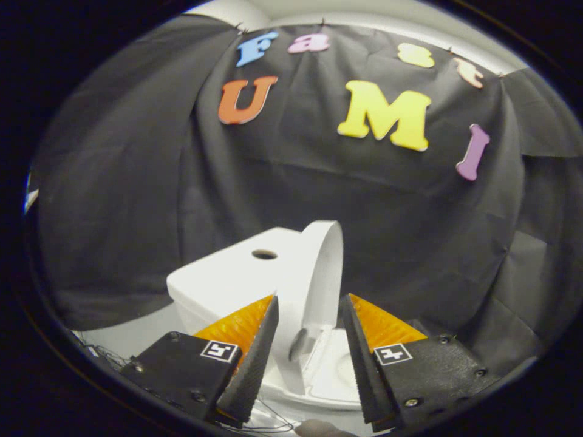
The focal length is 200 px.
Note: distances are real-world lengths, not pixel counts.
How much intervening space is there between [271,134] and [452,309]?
58.28 inches

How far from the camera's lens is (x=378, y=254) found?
0.872 metres

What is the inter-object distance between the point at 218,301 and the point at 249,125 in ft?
3.216

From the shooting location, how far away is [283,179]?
0.936 meters

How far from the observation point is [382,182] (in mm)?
771

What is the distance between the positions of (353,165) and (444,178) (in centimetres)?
43.3

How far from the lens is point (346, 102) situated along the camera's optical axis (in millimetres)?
705

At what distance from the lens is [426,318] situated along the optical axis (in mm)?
807

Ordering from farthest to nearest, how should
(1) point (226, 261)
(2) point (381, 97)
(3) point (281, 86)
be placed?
(3) point (281, 86) > (2) point (381, 97) > (1) point (226, 261)

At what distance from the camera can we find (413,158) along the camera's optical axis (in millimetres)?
688

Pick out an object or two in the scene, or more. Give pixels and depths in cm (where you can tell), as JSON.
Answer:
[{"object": "white tank", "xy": [227, 282], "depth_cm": 23.5}, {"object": "white seat", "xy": [336, 373]}, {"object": "toilet lid", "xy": [321, 273]}]

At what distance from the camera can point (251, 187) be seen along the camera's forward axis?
101.6cm

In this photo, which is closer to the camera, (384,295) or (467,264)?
(467,264)

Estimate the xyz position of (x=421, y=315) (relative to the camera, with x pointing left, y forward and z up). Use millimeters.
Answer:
(-749, 826, -671)

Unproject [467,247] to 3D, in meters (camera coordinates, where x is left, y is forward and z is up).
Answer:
(-0.863, 0.660, -0.165)

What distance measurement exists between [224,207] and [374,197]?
0.777 meters

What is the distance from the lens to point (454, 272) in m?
0.714

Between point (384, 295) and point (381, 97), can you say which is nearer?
point (381, 97)
